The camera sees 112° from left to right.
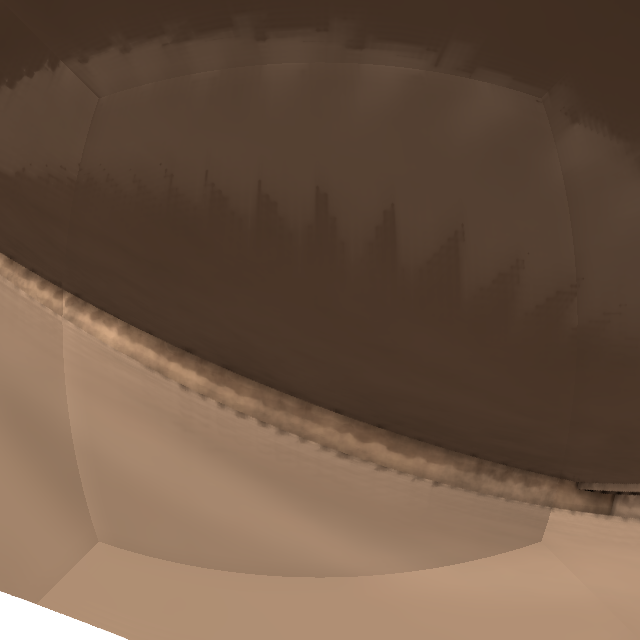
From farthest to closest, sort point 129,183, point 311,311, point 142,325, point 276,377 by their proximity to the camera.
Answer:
point 142,325, point 276,377, point 311,311, point 129,183

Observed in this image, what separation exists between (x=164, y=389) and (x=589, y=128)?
32.3 centimetres

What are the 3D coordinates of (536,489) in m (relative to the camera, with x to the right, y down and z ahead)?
(0.888, 0.695, 1.013)

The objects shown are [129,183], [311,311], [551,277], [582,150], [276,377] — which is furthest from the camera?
[276,377]

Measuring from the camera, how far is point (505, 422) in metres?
0.461

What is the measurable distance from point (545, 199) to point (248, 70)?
0.448ft

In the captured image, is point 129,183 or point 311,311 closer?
point 129,183

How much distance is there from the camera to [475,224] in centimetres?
14.4

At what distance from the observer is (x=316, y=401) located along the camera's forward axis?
1058 millimetres

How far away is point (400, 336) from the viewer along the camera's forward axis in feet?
1.003

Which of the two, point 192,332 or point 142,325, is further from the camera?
point 142,325

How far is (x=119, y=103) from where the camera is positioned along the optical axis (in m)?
0.138

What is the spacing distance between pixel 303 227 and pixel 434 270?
0.284 ft

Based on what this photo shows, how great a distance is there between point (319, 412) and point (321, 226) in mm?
1049

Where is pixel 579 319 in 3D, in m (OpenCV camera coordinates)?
(0.168, 0.000, 0.166)

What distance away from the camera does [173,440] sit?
68 mm

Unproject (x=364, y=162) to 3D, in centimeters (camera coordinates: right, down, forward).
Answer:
(2.0, -7.2, 13.7)

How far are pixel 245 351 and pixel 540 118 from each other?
0.672 metres

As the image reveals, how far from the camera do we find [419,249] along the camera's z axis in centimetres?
18.0

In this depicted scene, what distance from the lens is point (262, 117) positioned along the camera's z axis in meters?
0.130

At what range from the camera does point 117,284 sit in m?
0.608

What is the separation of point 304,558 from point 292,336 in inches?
16.35
